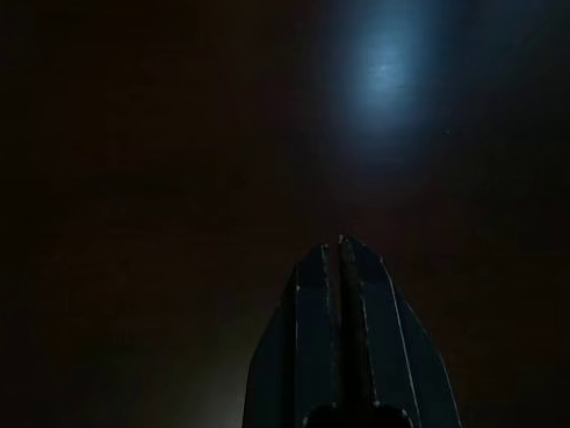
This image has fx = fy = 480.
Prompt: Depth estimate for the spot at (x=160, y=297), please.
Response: 0.17 m.

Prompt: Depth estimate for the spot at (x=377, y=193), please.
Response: 0.20 m.

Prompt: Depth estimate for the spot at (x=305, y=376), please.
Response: 0.07 m.

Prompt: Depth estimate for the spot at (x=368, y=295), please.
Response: 0.08 m.

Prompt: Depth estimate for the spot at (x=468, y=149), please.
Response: 0.21 m.

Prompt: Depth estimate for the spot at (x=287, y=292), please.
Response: 0.09 m.

